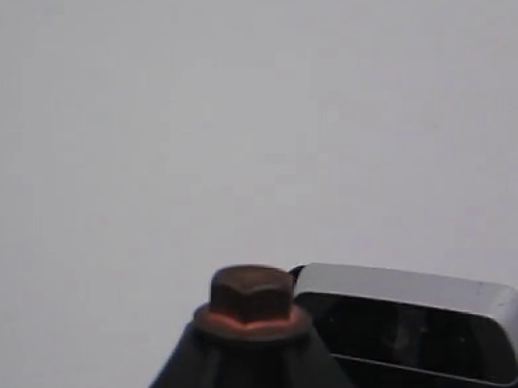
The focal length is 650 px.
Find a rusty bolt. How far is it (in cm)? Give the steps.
Location: (251, 296)
Edge pixels: (210, 294), (291, 294)
Size in the image = 291 - 210 = 81 px
Actual size: about 1.4 cm
Distance from the camera = focal length * actual size / size in the image = 650 * 1.4 / 81 = 11.2 cm
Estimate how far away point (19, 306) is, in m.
0.687
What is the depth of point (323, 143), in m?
0.618
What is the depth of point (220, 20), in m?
0.623
